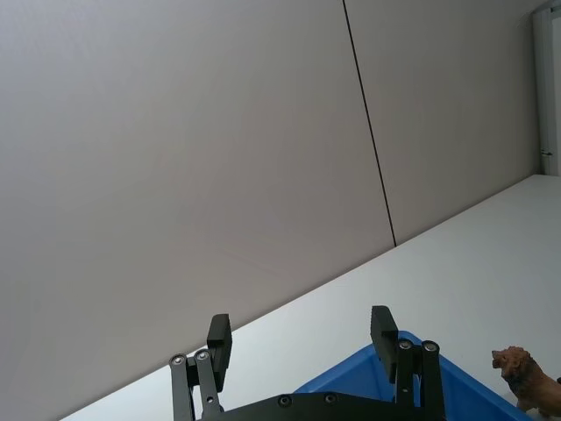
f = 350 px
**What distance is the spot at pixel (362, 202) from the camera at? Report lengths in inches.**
~25.5 in

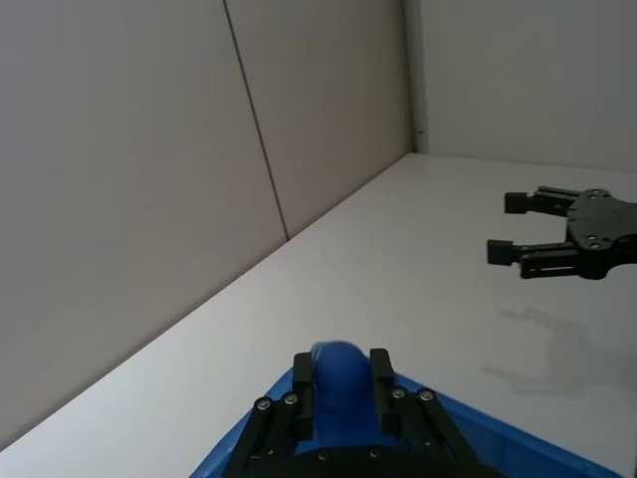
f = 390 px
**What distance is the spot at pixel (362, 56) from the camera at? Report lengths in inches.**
~28.6 in

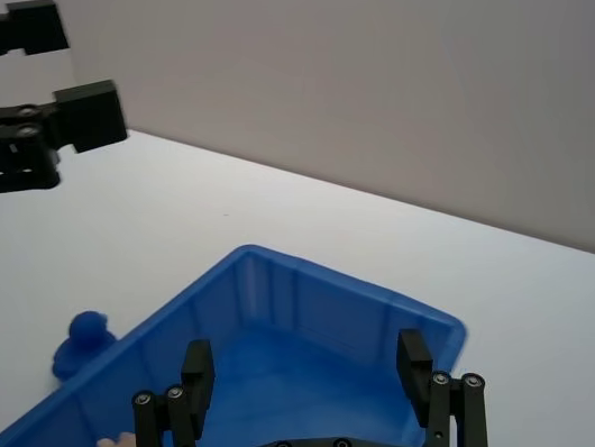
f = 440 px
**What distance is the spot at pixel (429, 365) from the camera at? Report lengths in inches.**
~6.2 in

